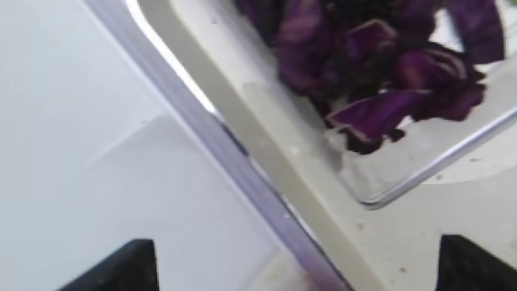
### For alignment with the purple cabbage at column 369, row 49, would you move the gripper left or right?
right

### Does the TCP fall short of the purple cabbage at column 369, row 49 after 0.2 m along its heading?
nope

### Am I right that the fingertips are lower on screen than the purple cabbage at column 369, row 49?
yep

